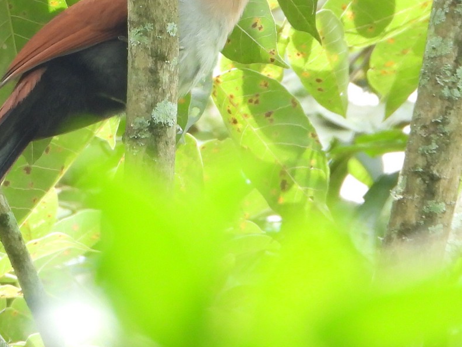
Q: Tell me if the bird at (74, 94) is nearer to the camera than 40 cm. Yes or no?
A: No
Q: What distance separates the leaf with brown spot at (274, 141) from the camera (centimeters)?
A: ~79.4 cm
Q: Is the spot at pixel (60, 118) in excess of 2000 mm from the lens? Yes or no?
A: No
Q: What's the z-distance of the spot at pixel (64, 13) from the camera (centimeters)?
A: ~75.1 cm
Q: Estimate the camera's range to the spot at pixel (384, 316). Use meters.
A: ~0.341 m
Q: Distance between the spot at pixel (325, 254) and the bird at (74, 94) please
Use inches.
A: ~18.3 in
